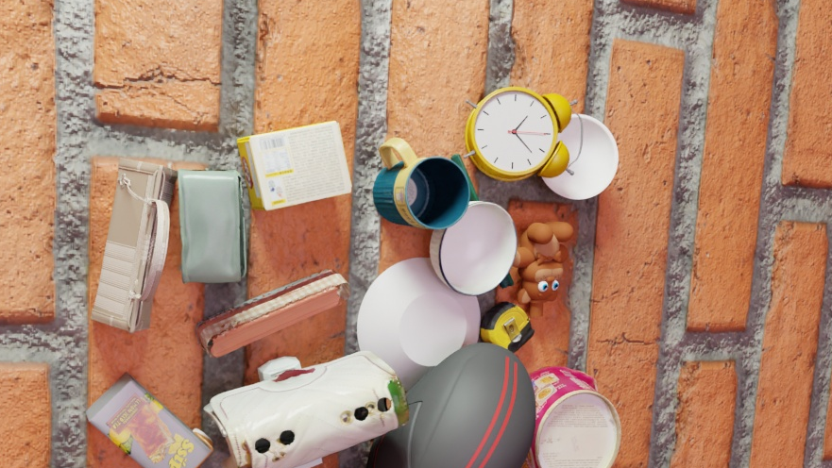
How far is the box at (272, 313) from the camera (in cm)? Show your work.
Endpoints: (201, 343), (346, 279)
Physical size ≈ 18.5 cm
Size in the image = √((346 - 201)² + (343 - 279)²) = 158 px
Focal length ≈ 870 px
Distance = focal length · physical size / size in the image = 870 · 18.5 / 158 = 101.9 cm
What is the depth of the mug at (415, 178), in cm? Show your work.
Endpoints: (372, 189), (470, 189)
Physical size ≈ 11.6 cm
Size in the image = 470 - 372 = 98 px
Distance = focal length · physical size / size in the image = 870 · 11.6 / 98 = 103.0 cm
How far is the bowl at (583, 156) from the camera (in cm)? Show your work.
Endpoints: (599, 120), (569, 199)
Physical size ≈ 11.2 cm
Size in the image = √((599 - 569)² + (199 - 120)²) = 85 px
Distance = focal length · physical size / size in the image = 870 · 11.2 / 85 = 114.6 cm
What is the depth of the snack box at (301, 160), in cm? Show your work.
Endpoints: (244, 176), (345, 155)
Physical size ≈ 11.6 cm
Size in the image = √((345 - 244)² + (176 - 155)²) = 103 px
Distance = focal length · physical size / size in the image = 870 · 11.6 / 103 = 98.0 cm
